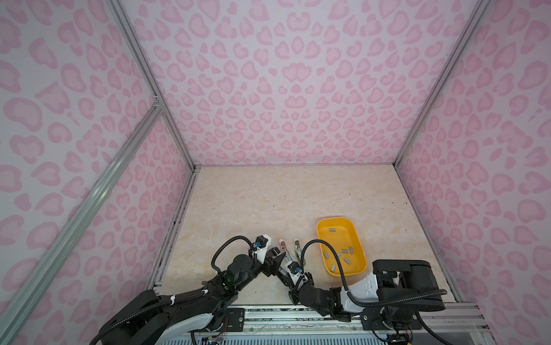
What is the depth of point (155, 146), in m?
0.953
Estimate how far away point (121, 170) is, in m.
0.701
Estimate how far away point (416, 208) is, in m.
1.094
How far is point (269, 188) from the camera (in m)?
1.137
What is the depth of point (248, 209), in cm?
105.1
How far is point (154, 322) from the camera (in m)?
0.432
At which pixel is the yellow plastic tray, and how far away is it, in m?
(341, 233), 0.962 m
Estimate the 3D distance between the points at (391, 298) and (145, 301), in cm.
51.8
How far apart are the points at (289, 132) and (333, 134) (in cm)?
23.1
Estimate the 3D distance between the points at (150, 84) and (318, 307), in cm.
102.9
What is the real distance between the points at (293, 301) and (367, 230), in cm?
46.7
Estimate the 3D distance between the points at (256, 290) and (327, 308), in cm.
30.6
